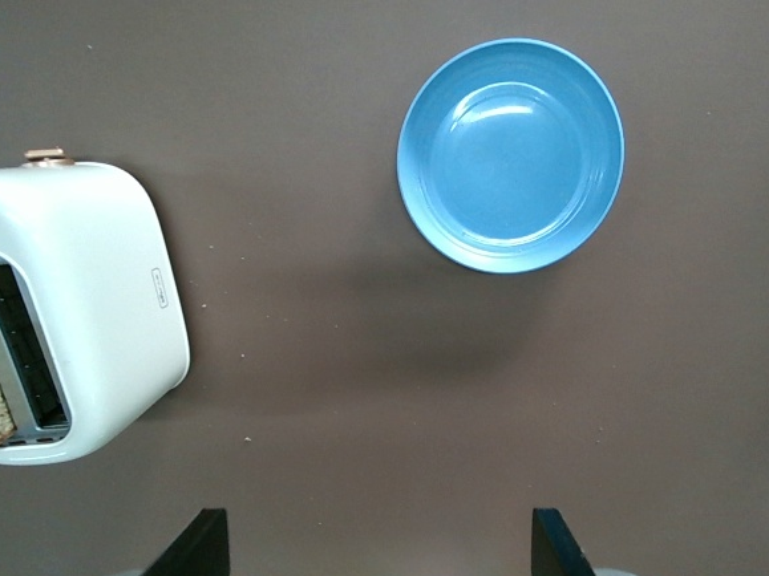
If the white toaster were dragged vertically to the bottom of the photo, would the bottom-right quarter contain it?

No.

To slide the white toaster away from the centre of the photo, which side of it should I push, right or left?

Right.

Which half of the photo should I crop off to remove the blue plate at <512, 136>, right or left?

Right.

